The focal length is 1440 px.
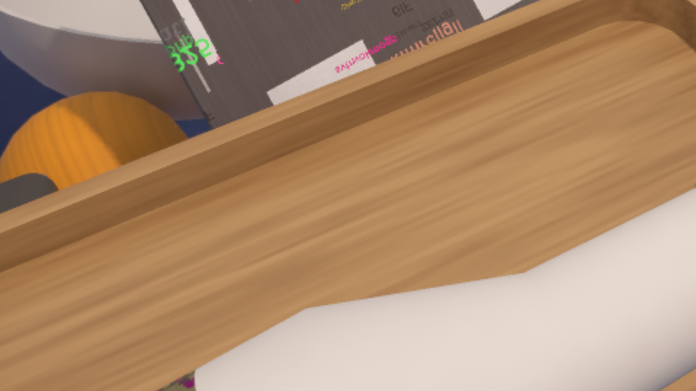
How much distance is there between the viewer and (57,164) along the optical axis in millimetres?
508

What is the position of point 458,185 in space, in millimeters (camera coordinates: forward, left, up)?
(403, -31, 3)

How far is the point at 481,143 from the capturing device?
414 mm

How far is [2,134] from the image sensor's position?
0.76 meters

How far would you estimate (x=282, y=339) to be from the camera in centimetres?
25.7

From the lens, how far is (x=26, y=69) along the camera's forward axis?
571mm

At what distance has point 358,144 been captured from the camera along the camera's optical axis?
414 millimetres

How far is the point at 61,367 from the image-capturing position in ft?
1.19

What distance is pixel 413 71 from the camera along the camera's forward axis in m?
0.41

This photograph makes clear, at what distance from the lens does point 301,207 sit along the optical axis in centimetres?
39.8
